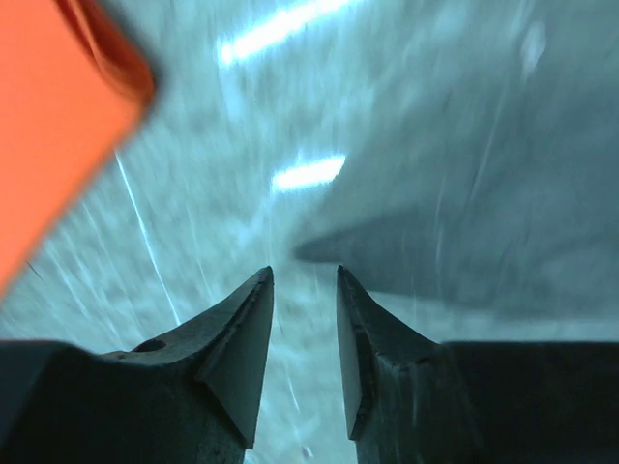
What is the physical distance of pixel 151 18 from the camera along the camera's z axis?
0.122 meters

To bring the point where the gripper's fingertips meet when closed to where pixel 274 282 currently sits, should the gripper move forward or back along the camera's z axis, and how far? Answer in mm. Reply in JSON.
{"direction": "forward", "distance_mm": 22}

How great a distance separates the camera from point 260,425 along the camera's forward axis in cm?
26.4

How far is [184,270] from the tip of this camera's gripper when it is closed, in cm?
7.9

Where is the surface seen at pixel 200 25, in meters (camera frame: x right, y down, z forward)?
(-0.036, -0.063, 0.116)

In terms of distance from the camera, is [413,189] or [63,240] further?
[63,240]

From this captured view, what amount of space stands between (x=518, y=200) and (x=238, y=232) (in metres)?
0.107

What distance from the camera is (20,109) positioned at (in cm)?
17.7

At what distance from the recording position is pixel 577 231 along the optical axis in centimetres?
10.3

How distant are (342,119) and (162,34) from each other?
2.65 inches

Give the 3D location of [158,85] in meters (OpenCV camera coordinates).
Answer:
(-0.057, -0.052, 0.136)

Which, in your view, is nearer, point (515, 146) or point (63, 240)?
point (515, 146)

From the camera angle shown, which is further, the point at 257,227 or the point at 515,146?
the point at 257,227

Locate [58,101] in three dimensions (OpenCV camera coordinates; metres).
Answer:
(-0.112, -0.056, 0.163)

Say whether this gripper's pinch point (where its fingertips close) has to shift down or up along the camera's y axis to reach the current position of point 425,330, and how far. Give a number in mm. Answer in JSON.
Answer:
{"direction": "down", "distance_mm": 21}

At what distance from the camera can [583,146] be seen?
0.091 meters

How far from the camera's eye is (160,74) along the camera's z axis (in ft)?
0.438

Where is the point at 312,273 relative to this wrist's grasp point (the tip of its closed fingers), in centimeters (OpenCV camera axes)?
(0.4, -0.1, 0.7)

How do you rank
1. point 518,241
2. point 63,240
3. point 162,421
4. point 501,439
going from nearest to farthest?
point 501,439 → point 162,421 → point 518,241 → point 63,240

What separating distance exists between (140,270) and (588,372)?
0.728 feet

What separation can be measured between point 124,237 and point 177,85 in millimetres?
105

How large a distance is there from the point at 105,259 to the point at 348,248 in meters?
0.164

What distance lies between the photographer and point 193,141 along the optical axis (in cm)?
14.4

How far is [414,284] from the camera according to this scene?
0.137 m

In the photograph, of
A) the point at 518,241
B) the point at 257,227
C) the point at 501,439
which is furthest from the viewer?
the point at 257,227

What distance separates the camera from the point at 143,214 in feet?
0.606

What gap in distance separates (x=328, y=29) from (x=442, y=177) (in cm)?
5.2
